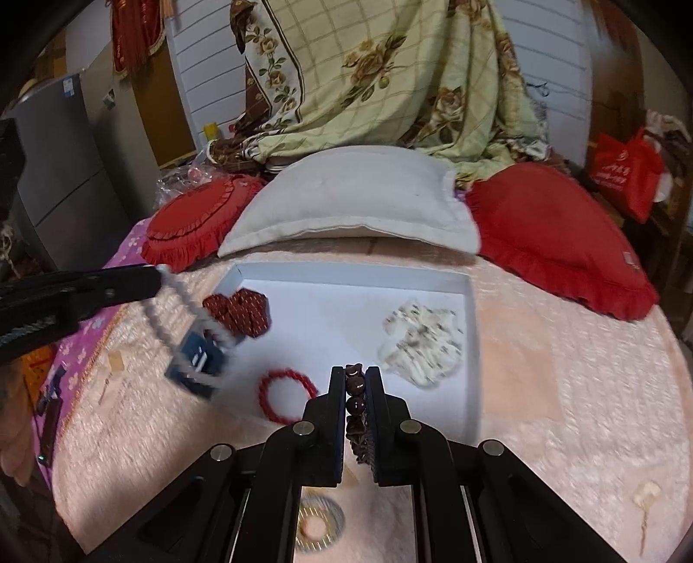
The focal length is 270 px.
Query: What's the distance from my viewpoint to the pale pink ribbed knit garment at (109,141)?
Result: no pale pink ribbed knit garment in this image
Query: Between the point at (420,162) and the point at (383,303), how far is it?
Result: 28.0 cm
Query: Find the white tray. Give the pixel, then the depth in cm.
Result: (356,271), 34.2 cm
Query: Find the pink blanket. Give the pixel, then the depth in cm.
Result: (562,389), 20.8 cm
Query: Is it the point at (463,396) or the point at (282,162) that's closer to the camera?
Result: the point at (463,396)
